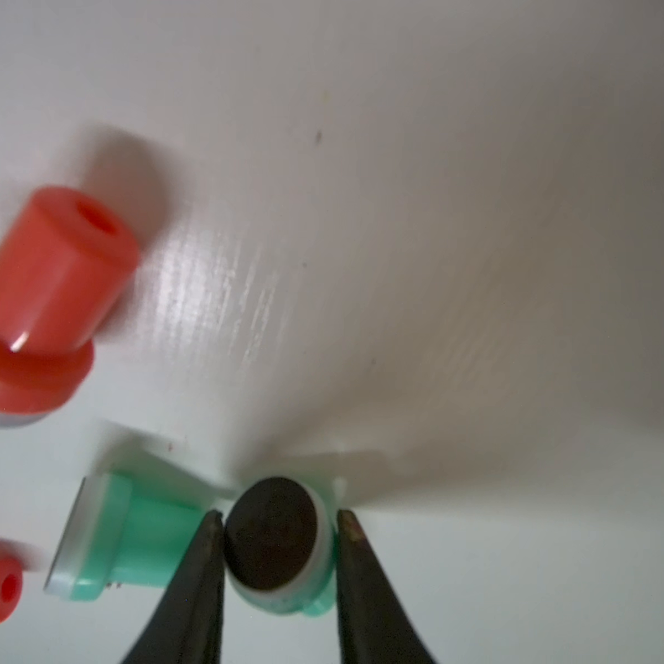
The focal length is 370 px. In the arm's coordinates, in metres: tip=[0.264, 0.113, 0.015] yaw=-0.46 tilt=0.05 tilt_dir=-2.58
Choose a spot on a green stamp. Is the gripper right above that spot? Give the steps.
Green stamp: at (275, 541)
Spot straight below the gripper: (282, 537)
Error right in the picture ≈ -0.002 m
Error up in the picture ≈ 0.006 m
Picture right, in the arm's axes = (cos(yaw), sin(yaw)) = (cos(-0.46), sin(-0.46)) = (0.896, -0.444)
Picture up, in the arm's axes = (-sin(yaw), cos(yaw)) = (0.444, 0.896)
Move = error right × picture right + error up × picture up = -0.002 × (0.896, -0.444) + 0.006 × (0.444, 0.896) = (0.001, 0.006) m
Goal = tip + move = (0.264, 0.113) + (0.001, 0.006) = (0.265, 0.119) m
Length of the move = √(0.001² + 0.006²) = 0.006 m
Lined up (within 0.02 m)? 0.006 < 0.02, so yes
